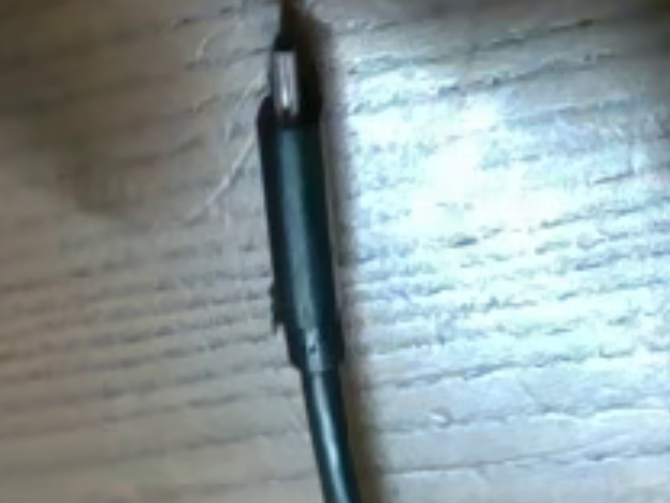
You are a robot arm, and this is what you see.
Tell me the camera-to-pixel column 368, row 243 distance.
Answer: Around 11.9 cm.
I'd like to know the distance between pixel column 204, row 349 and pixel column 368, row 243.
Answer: Around 2.6 cm.
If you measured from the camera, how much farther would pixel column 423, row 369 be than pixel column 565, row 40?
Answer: Around 2.5 cm.
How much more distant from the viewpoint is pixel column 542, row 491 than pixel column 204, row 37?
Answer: Around 3.0 cm.
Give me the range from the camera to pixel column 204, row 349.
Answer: Around 13.0 cm.
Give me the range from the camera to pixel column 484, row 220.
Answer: Around 11.6 cm.
